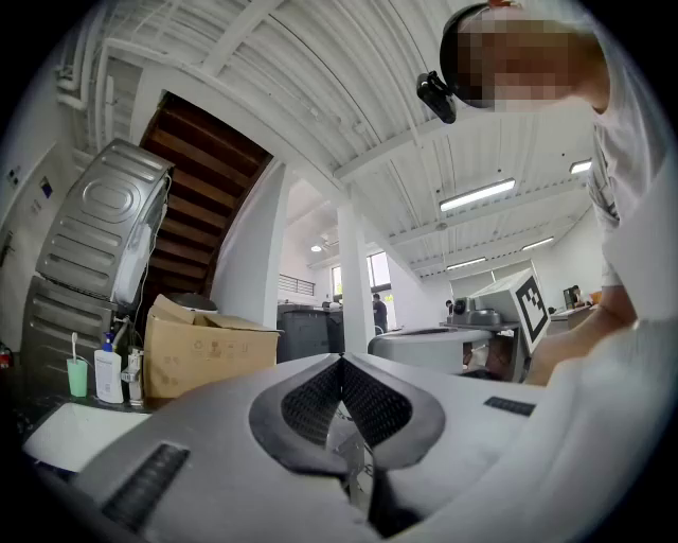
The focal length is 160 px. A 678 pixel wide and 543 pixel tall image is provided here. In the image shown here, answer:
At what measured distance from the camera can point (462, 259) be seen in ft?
12.52

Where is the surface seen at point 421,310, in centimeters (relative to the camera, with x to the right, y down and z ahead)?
(286.8, 139.0, 516.0)

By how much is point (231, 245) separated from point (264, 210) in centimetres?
97.0

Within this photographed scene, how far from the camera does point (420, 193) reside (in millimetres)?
2190

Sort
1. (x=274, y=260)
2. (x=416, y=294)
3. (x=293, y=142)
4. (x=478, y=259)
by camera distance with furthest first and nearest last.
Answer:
1. (x=416, y=294)
2. (x=478, y=259)
3. (x=293, y=142)
4. (x=274, y=260)

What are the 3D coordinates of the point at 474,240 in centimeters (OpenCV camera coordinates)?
(348.9, -78.9, 338.3)

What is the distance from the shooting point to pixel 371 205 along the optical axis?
248.0cm

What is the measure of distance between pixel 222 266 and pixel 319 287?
226.4 centimetres

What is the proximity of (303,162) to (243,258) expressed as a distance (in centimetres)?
116.5

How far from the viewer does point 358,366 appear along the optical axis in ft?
0.29

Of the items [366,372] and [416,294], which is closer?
[366,372]

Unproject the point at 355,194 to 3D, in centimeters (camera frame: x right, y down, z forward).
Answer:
(22.7, -107.3, 211.9)

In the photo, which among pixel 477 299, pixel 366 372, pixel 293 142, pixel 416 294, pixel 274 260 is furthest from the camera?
pixel 416 294

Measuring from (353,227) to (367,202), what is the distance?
32.57 inches

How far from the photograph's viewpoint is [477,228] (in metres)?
2.92

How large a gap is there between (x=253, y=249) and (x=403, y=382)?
4.938ft

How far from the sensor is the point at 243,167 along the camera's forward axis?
1.43m

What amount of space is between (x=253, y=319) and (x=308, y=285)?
2.97m

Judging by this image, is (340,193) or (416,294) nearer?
(340,193)

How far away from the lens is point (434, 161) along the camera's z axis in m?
1.65

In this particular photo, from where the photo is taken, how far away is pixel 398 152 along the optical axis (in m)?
1.45

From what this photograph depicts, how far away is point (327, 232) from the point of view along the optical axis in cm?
325.6

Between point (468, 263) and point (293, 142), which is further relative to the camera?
point (468, 263)
